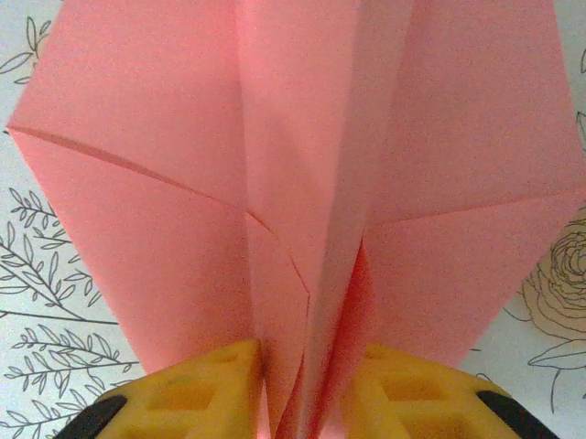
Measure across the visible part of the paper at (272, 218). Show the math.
Actual size ≈ 12.6 cm
Edges: (62, 218), (567, 218)
Apparent size = 567 − 62 = 505 px
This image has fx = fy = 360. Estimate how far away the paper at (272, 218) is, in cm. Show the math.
Depth = focal length × actual size ÷ apparent size = 360 × 12.6 ÷ 505 = 9.0 cm
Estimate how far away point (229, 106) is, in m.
0.088
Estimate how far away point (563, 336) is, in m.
0.095
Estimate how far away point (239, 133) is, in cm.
8.8
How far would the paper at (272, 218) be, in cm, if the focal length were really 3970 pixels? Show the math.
Depth = focal length × actual size ÷ apparent size = 3970 × 12.6 ÷ 505 = 99.1 cm
